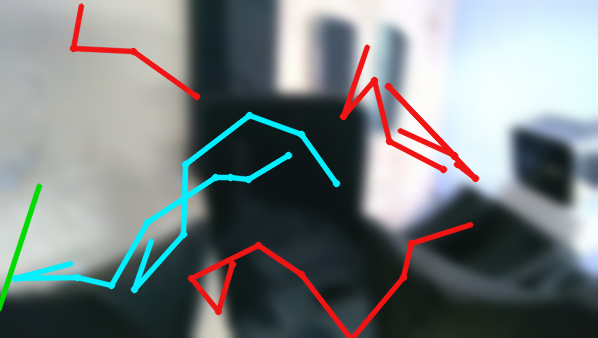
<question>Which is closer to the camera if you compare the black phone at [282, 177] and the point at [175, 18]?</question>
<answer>the black phone at [282, 177]</answer>
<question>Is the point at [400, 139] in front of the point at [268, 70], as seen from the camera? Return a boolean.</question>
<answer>false</answer>
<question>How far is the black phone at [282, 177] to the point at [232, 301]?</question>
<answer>7.6 centimetres</answer>
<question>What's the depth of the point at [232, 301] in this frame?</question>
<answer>15.7 centimetres</answer>
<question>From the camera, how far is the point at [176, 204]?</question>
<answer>21.8 centimetres</answer>
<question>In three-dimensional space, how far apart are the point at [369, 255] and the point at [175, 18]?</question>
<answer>18.4 centimetres</answer>
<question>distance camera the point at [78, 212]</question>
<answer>17.0 centimetres</answer>
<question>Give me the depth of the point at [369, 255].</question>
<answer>13.0 centimetres</answer>
